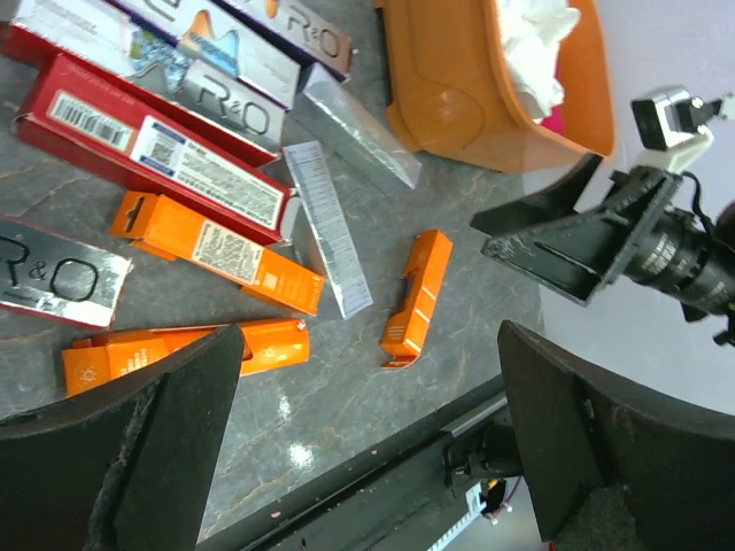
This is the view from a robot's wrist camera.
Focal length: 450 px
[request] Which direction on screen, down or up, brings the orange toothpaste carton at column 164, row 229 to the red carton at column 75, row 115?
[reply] up
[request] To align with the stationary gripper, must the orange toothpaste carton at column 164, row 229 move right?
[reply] yes
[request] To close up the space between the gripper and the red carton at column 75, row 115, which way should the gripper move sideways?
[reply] left
